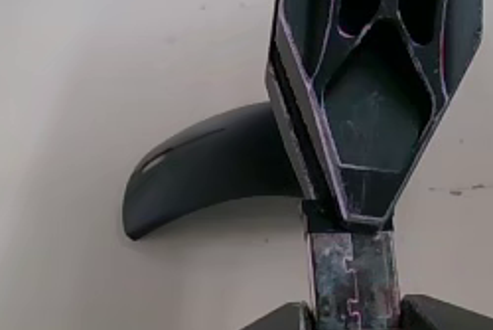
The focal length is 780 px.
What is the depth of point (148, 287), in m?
0.286
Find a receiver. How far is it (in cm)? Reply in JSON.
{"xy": [352, 283], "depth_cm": 9.9}
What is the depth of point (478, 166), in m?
0.286
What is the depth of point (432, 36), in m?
0.104
